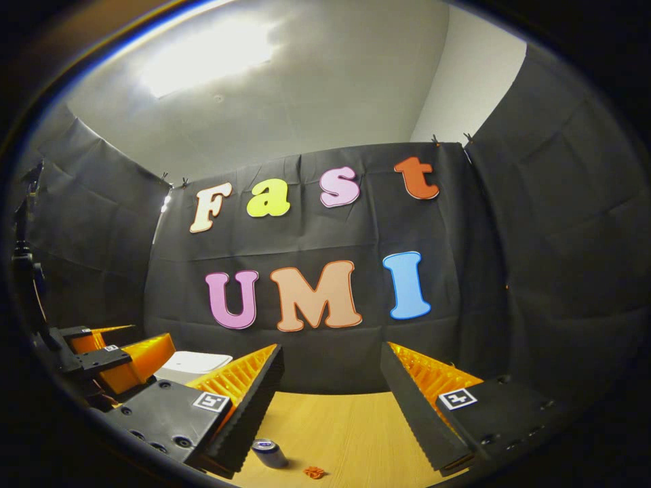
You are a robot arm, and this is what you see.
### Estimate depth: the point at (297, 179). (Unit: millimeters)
The depth is 1091 millimeters.

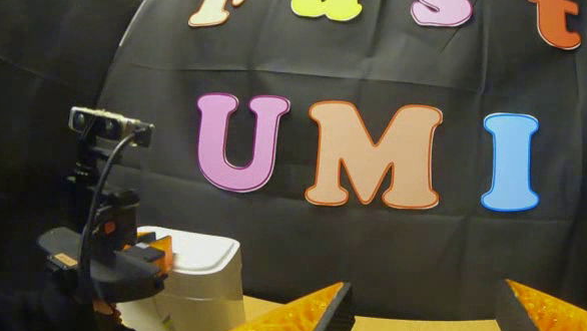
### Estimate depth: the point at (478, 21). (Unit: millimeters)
The depth is 759 millimeters.

